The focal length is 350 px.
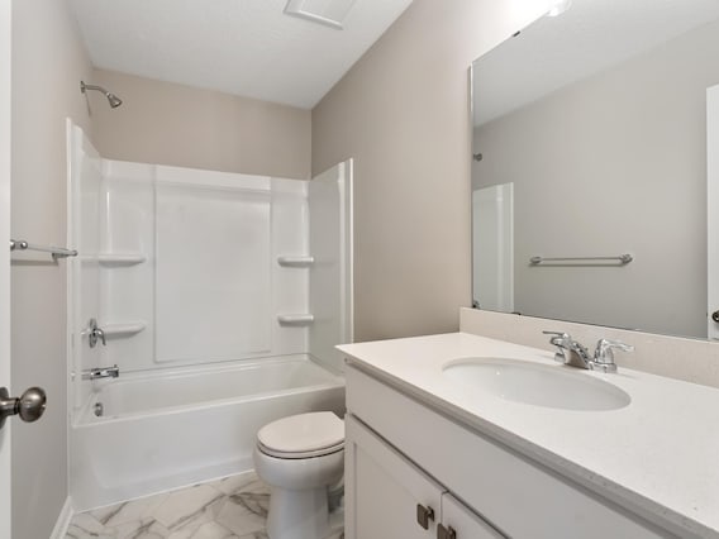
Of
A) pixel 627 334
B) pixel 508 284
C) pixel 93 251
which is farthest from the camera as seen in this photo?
pixel 93 251

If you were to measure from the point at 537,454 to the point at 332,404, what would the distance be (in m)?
1.65

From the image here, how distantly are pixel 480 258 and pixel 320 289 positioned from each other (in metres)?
1.42

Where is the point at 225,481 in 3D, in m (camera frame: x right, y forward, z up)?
(-0.71, 1.81, -1.12)

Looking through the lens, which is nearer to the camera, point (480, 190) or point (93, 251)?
point (480, 190)

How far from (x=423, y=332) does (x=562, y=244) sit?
72 centimetres

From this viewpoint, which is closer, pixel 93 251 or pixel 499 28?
pixel 499 28

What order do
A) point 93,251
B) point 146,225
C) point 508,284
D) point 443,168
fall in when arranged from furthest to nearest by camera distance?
point 146,225 → point 93,251 → point 443,168 → point 508,284

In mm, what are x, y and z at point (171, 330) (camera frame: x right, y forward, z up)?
(-1282, 2297, -416)

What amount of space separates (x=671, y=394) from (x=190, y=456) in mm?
1972

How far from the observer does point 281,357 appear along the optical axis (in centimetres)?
266

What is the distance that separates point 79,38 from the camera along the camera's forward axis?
5.82 feet

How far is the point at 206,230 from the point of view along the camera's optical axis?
8.02ft

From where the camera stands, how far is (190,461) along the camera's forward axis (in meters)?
1.77

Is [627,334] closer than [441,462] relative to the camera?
No

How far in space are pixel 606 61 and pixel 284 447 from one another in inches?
66.0

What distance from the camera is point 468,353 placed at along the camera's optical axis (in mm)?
1091

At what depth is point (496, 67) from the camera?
1.32 metres

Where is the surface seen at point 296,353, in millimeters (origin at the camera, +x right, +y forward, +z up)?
(-501, 2711, -660)

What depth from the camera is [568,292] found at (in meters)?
1.11

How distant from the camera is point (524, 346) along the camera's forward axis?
47.2 inches

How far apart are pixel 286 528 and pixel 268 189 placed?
2100 mm

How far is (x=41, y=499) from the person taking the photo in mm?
1182
